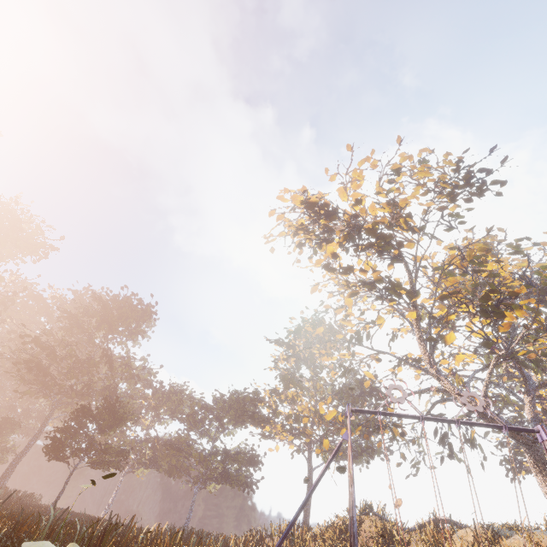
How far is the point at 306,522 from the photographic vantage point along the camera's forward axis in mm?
35312

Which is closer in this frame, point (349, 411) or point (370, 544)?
point (349, 411)

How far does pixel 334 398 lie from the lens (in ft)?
130

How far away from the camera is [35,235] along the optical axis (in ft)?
159

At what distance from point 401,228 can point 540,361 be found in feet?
49.0

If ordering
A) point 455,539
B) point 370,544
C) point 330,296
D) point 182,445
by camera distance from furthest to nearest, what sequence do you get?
1. point 182,445
2. point 330,296
3. point 370,544
4. point 455,539

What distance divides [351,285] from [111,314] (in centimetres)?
3430

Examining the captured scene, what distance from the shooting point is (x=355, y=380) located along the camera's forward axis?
1658 inches

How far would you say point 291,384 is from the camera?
36688 millimetres

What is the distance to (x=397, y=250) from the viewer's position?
19.6 m

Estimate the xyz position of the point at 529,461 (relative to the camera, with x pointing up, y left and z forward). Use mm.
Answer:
(-13612, -18573, 19844)

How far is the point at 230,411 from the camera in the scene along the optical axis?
136ft

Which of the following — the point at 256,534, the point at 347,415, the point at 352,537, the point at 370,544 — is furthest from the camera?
the point at 256,534

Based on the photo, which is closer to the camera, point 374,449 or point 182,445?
point 374,449

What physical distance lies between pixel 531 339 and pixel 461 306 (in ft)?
26.3

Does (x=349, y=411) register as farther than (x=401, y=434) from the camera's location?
No

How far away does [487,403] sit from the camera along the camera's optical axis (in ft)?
62.1

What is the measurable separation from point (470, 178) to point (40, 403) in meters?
72.2

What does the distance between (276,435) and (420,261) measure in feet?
102

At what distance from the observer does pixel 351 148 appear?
19438 millimetres

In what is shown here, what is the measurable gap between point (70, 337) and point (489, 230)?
54.4m

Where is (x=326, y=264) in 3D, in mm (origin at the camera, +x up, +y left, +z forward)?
(745, -4366, 22719)

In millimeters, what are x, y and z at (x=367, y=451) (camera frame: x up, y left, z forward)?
(-25146, -13206, 38594)
